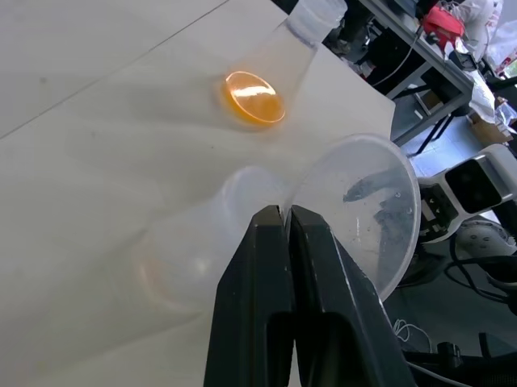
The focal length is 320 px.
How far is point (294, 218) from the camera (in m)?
0.084
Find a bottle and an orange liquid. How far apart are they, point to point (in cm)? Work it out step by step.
Bottle: at (261, 84), depth ~ 45.0 cm
Orange liquid: at (255, 102), depth ~ 42.2 cm
Difference across the image ~ 3.5 cm
Depth difference = 45.0 - 42.2 = 2.8 cm
Straight-line distance = sqrt(difference across the image**2 + depth difference**2) = sqrt(3.5**2 + 2.8**2) = 4.5 cm
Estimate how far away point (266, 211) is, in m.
0.088
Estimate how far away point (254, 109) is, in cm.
41.4
